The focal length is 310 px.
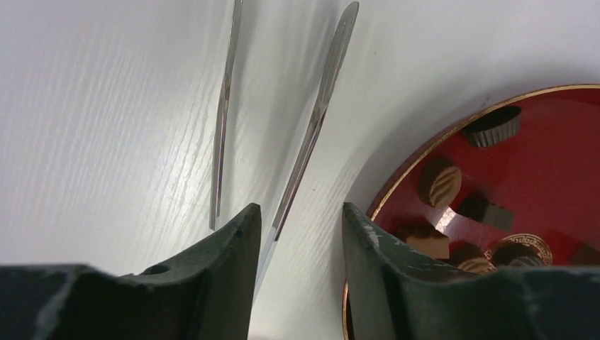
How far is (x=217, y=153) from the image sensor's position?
0.665 ft

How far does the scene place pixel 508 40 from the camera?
0.200m

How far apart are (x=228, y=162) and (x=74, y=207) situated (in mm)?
106

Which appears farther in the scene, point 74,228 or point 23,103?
point 74,228

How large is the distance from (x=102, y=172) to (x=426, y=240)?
22.3 cm

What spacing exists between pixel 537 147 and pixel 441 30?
0.113 m

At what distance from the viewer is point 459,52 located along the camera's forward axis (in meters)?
0.199

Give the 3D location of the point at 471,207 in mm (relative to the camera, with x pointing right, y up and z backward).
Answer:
(123, -27, -217)

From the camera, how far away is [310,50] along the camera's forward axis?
0.190 metres

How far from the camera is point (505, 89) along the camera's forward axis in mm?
209

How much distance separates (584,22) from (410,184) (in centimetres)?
15.8

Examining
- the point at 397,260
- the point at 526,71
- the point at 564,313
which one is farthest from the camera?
the point at 526,71

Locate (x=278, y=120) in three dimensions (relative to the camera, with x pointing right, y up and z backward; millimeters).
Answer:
(-14, 32, -200)

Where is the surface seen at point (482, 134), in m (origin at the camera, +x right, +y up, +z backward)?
(0.117, 0.023, -0.193)

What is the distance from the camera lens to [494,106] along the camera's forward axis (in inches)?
7.29

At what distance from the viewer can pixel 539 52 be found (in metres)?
0.205

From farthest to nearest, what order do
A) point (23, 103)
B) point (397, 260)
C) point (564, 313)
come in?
point (23, 103) → point (397, 260) → point (564, 313)

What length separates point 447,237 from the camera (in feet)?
0.709

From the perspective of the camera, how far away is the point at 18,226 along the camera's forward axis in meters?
0.204

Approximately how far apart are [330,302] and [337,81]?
0.170 m

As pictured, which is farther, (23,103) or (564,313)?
(23,103)

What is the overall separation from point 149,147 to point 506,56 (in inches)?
9.63

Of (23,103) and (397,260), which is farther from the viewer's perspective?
(23,103)
